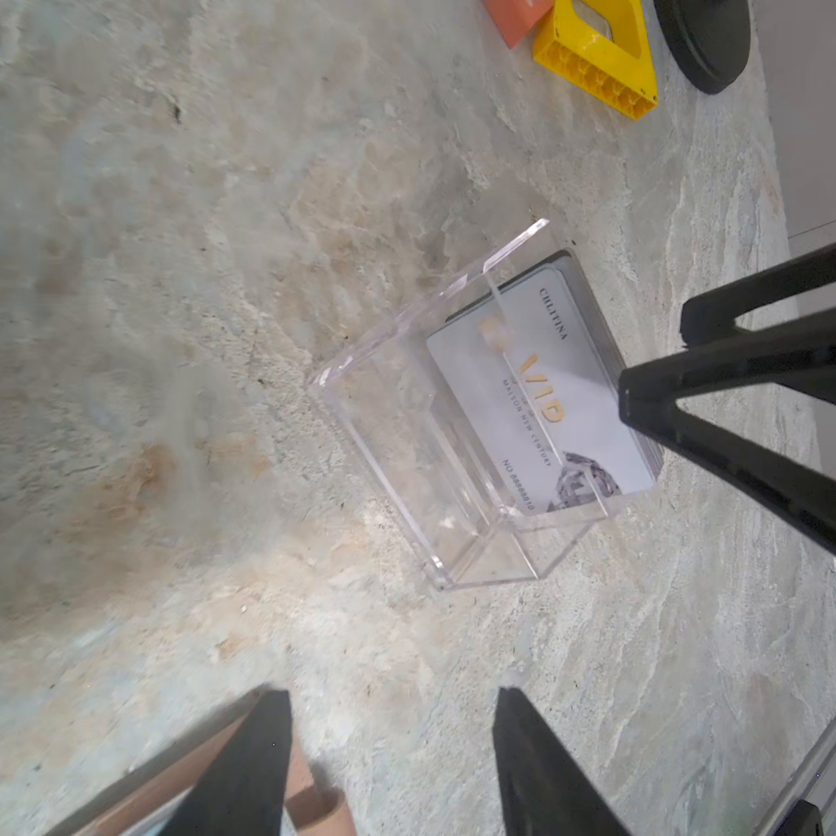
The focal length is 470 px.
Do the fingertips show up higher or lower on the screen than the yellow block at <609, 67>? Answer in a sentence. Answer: In the picture, the fingertips appear lower than the yellow block at <609, 67>.
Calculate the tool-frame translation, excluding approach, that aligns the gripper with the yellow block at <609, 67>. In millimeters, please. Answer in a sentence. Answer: Aligning the claw with the yellow block at <609, 67> in the gripper's own frame takes 122 mm right and 146 mm up.
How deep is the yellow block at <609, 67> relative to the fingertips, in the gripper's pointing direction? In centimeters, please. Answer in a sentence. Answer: The gripper's remaining advance to be level with the yellow block at <609, 67> is 26.7 cm.
